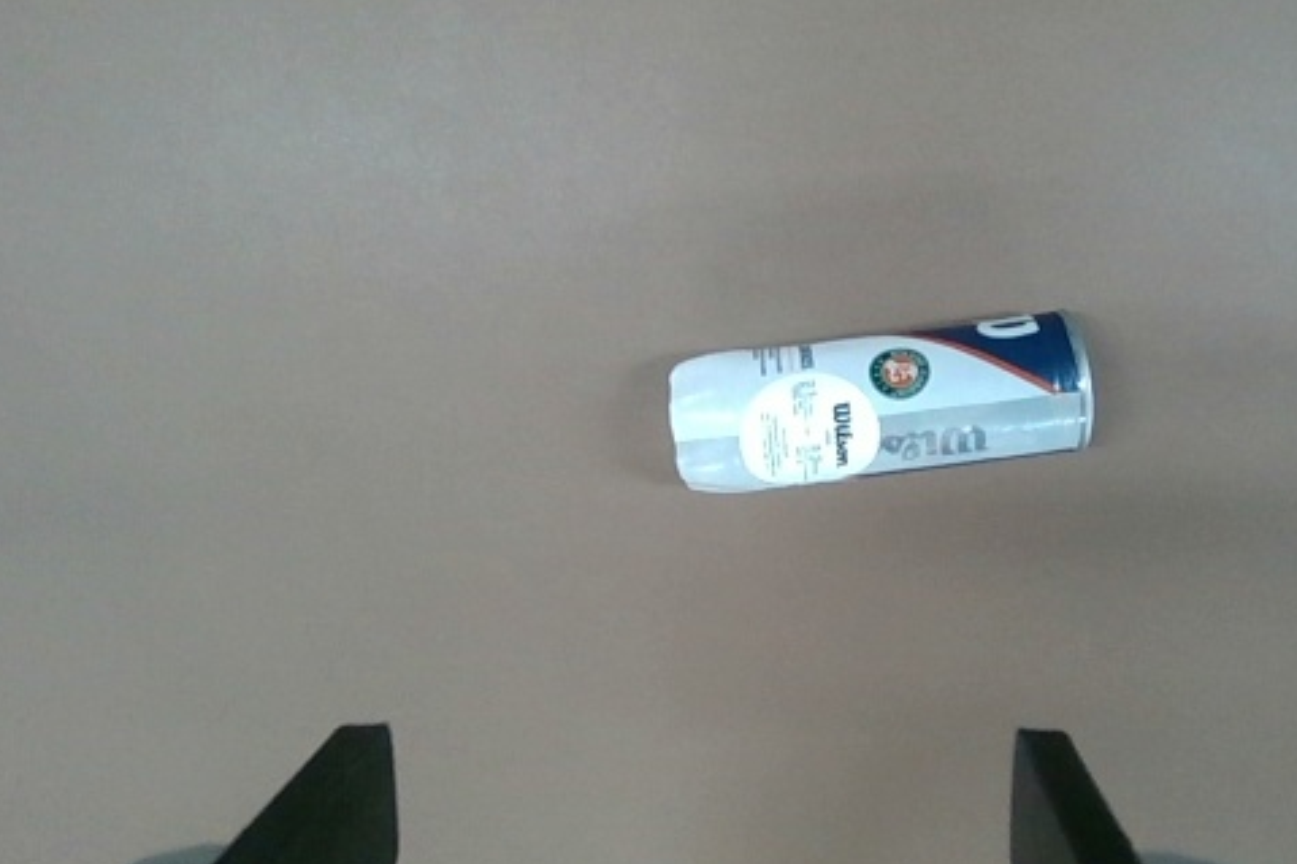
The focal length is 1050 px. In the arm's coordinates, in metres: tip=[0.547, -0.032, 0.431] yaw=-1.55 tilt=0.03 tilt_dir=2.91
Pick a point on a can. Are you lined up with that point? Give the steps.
Can: at (992, 388)
Spot straight below the gripper: (754, 437)
Gap right in the picture ≈ 0.119 m
Gap up in the picture ≈ 0.023 m
Picture right, in the arm's axes = (cos(yaw), sin(yaw)) = (cos(-1.55), sin(-1.55)) = (0.021, -1.000)
Picture up, in the arm's axes = (-sin(yaw), cos(yaw)) = (1.000, 0.021)
Move = gap right · picture right + gap up · picture up = 0.119 · (0.021, -1.000) + 0.023 · (1.000, 0.021) = (0.025, -0.119) m
Goal = tip + move = (0.547, -0.032) + (0.025, -0.119) = (0.572, -0.151) m
Distance to move = √(0.025² + (-0.119)²) = 0.122 m
Lined up (within 0.02 m)? 0.122 ≥ 0.02, so no
